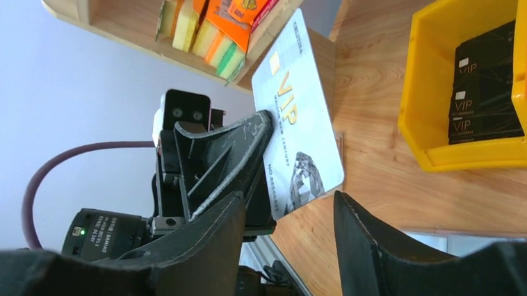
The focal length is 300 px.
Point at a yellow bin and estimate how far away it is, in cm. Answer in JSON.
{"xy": [450, 21], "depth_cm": 33.3}
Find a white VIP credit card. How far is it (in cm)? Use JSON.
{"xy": [304, 171], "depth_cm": 12.7}
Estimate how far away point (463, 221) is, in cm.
31.2
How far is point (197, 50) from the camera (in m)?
0.457
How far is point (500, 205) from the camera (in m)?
0.285
